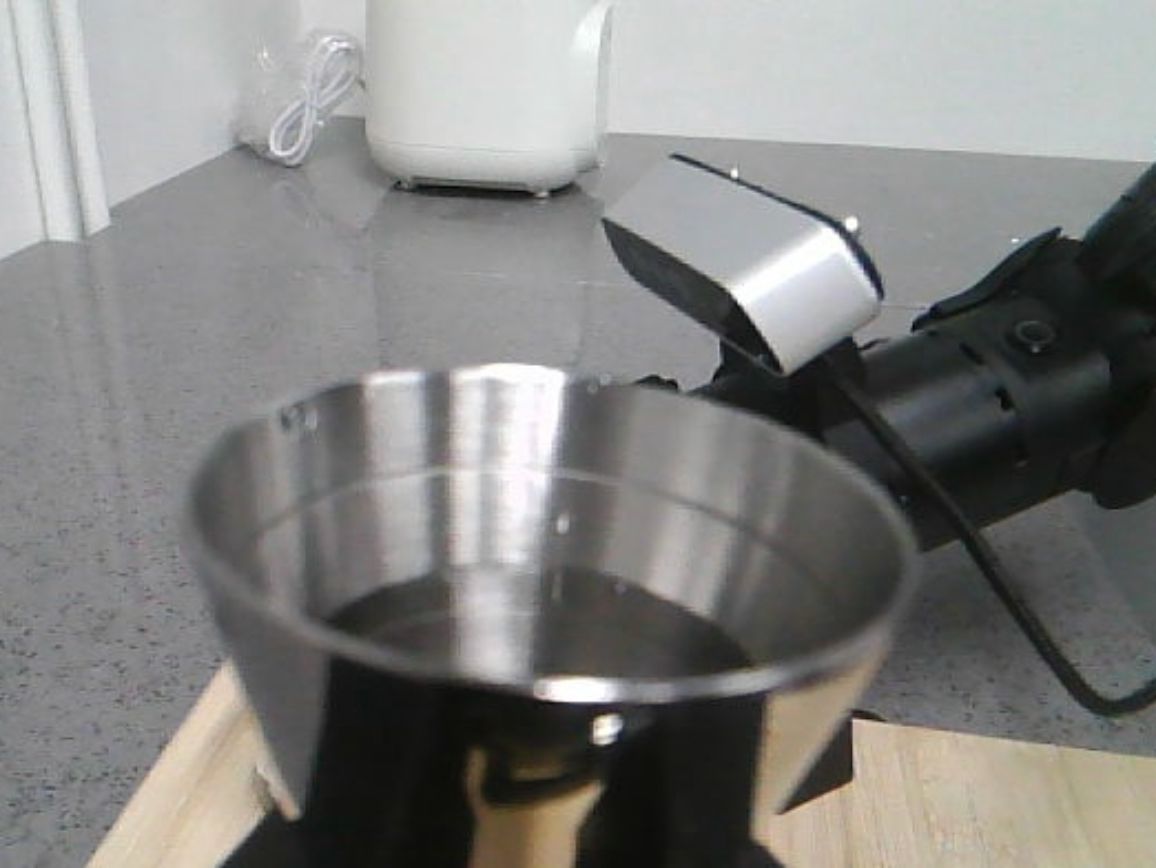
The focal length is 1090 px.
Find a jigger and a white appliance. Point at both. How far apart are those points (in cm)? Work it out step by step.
Jigger: pixel (543, 581), depth ≈ 9.6 cm
White appliance: pixel (481, 91), depth ≈ 89.5 cm
Offset across the image ≈ 33.1 cm
Depth offset = 89.5 - 9.6 = 79.9 cm
Distance = √(offset across the image² + depth offset²) = √(33.1² + 79.9²) = 86.5 cm
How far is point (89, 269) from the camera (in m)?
0.724
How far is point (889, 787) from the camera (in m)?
0.288
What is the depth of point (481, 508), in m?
0.094
